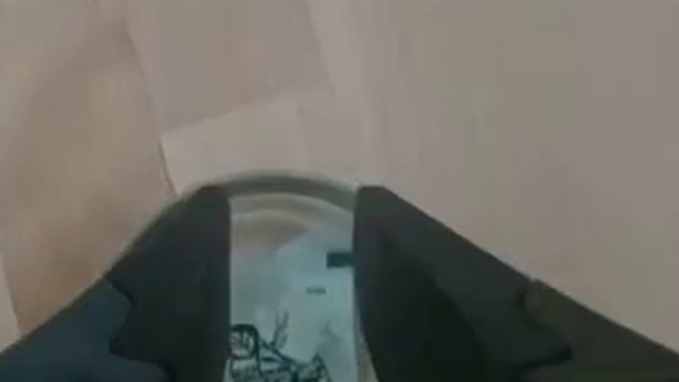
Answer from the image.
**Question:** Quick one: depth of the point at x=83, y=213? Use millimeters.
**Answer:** About 179 mm.

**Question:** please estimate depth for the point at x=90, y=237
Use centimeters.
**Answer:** About 18 cm.

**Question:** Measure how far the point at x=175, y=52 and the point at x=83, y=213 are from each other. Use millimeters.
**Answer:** About 48 mm.

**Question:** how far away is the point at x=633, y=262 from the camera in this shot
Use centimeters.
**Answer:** About 20 cm.

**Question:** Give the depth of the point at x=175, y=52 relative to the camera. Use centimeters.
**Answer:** About 19 cm.

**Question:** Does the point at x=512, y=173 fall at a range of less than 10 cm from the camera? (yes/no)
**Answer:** No.

